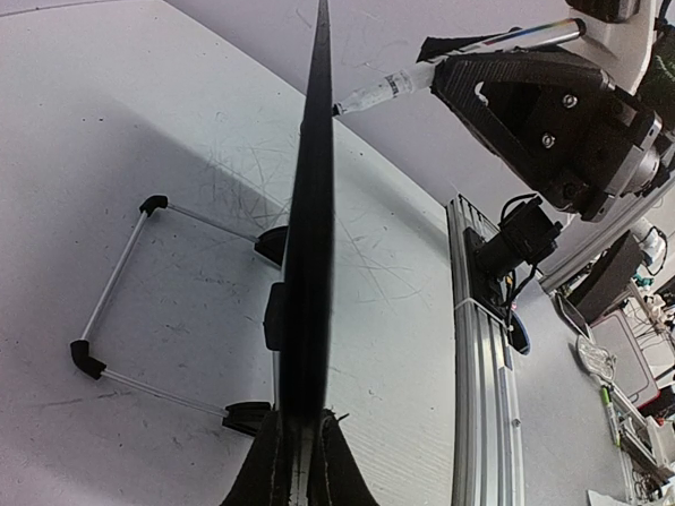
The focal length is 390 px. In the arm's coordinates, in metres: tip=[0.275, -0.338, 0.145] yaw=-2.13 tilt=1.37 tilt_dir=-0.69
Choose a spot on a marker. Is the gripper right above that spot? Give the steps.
Marker: at (415, 78)
Going straight down, the gripper lands at: (166, 492)
Gap right in the picture ~ 0.005 m
Gap up in the picture ~ 0.100 m
Picture right, in the arm's axes = (cos(yaw), sin(yaw)) = (cos(-2.13), sin(-2.13)) = (-0.531, -0.848)
Picture up, in the arm's axes = (-sin(yaw), cos(yaw)) = (0.848, -0.531)
Move = gap right * picture right + gap up * picture up = 0.005 * (-0.531, -0.848) + 0.100 * (0.848, -0.531) = (0.082, -0.057) m
Goal = tip + move = (0.275, -0.338) + (0.082, -0.057) = (0.357, -0.395) m
Distance to move = sqrt(0.082**2 + (-0.057)**2) = 0.100 m
Lined up (within 0.02 m)? 0.100 >= 0.02, so no
